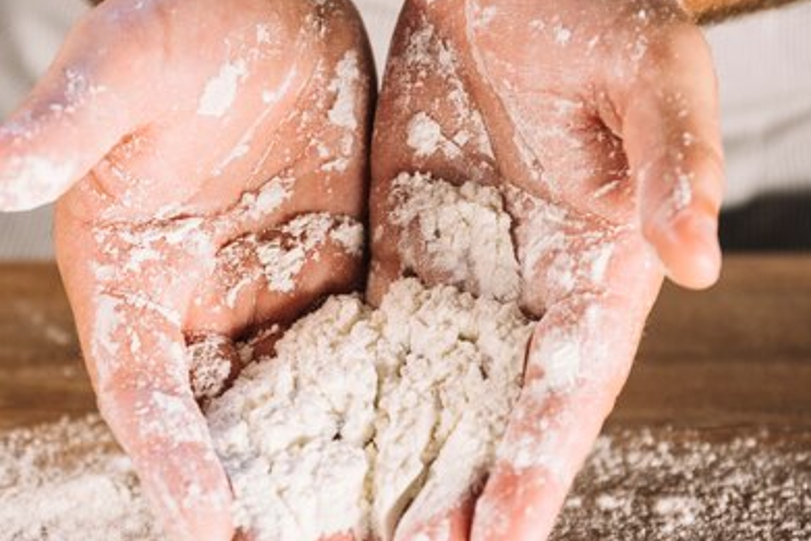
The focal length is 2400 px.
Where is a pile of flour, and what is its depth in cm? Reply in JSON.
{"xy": [384, 386], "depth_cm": 62.1}
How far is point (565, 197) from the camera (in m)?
0.621
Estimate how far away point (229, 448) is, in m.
0.604
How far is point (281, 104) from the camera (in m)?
0.652
